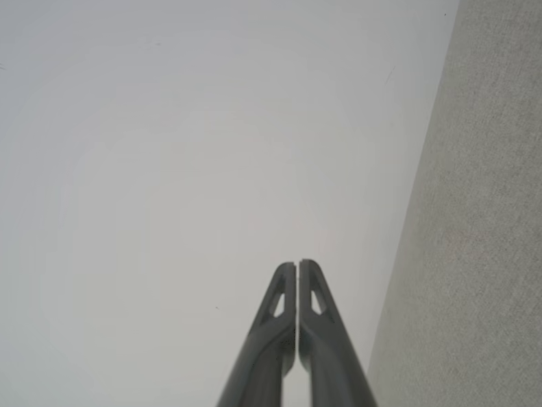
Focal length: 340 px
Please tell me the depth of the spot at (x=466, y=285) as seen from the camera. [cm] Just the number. 26.0
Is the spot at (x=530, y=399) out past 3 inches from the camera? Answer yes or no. Yes
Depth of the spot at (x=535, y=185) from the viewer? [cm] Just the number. 19.0
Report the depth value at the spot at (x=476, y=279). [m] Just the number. 0.246
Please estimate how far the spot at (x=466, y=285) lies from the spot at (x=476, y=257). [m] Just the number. 0.027
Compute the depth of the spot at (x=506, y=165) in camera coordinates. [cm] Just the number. 22.1
